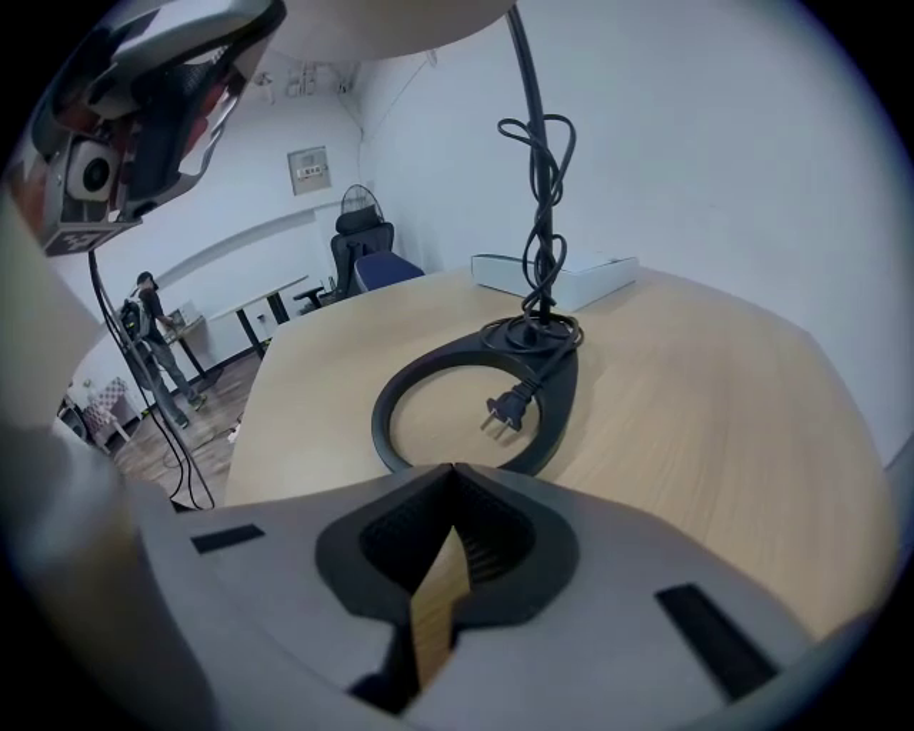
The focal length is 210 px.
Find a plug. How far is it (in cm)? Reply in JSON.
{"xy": [506, 410], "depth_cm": 14.2}
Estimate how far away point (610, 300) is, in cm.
32.4
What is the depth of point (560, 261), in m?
0.159
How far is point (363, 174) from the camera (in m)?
2.041
